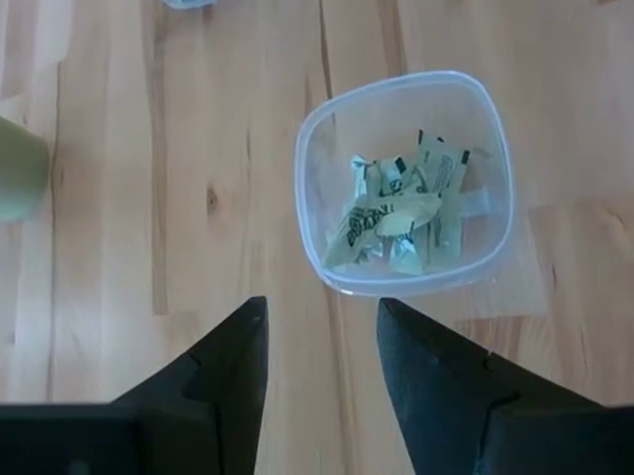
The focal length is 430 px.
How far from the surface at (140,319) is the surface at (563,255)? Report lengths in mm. Measured in 3D, the distance from the surface at (563,255) to the surface at (140,319) is 240 mm.
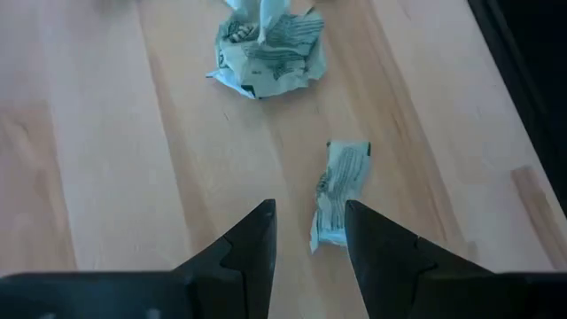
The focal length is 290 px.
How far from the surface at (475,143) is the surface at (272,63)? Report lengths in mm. Measured in 3D, the distance from the surface at (272,63) to the surface at (475,143) is 116 mm.
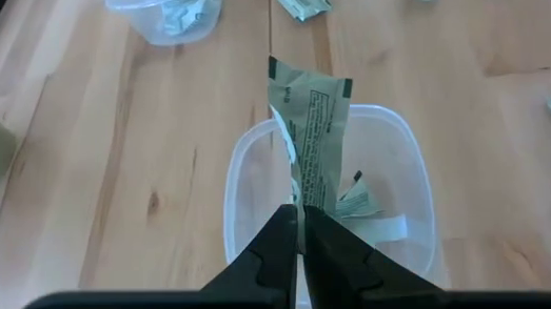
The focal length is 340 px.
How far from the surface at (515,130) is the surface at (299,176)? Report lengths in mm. Measured in 3D, the distance from the surface at (299,176) to the surface at (515,130) is 149 mm.
